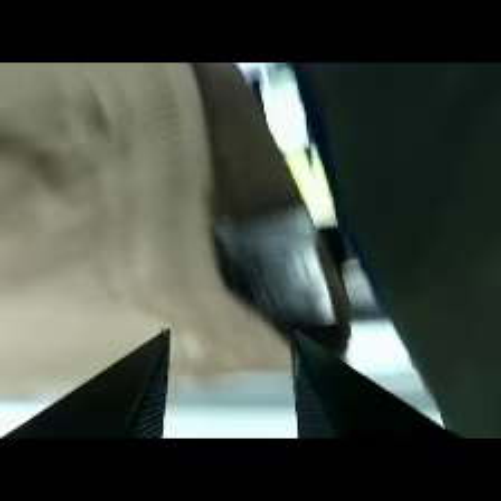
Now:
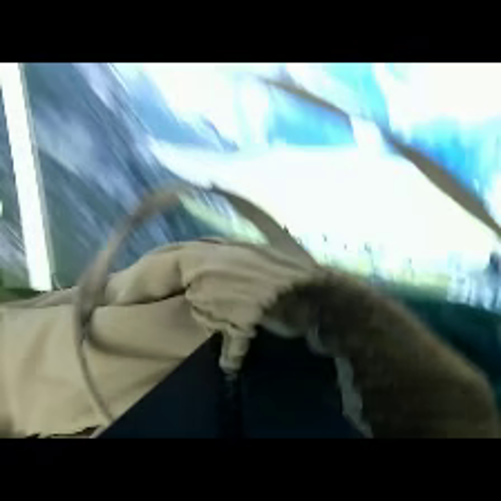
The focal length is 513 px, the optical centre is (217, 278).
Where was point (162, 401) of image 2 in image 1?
on the gripper
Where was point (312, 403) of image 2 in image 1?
on the gripper
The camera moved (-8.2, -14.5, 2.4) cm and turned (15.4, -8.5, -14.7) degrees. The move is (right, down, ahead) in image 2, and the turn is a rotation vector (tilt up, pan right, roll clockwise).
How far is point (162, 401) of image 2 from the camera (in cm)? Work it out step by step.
Same point in image 1: it moves with the camera, so can't triangulate
Depth ≈ 11.4 cm
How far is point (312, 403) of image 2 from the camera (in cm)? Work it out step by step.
Same point in image 1: it moves with the camera, so can't triangulate
Depth ≈ 11.5 cm
